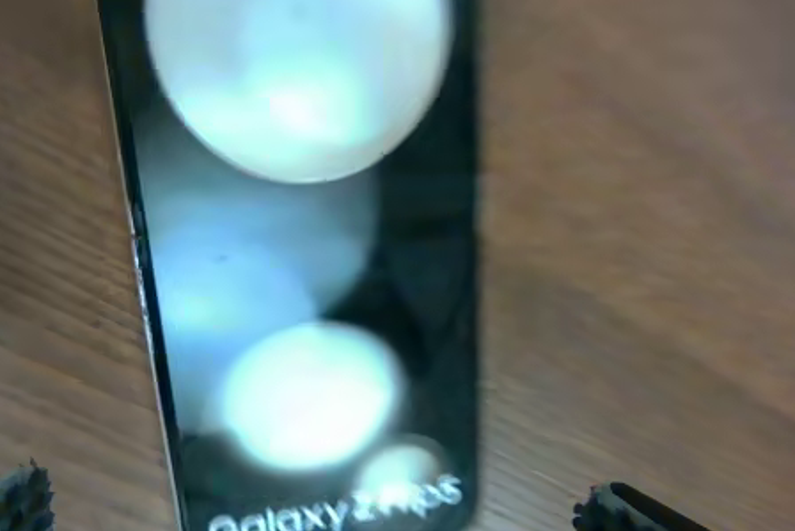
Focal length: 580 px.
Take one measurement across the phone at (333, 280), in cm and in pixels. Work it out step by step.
True size ~ 7.0 cm
Opposite edges: (139, 283), (476, 278)
Apparent size = sqrt((476 - 139)**2 + (283 - 278)**2) = 337 px
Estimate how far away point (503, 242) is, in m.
0.131
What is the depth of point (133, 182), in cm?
10.6
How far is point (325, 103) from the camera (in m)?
0.107
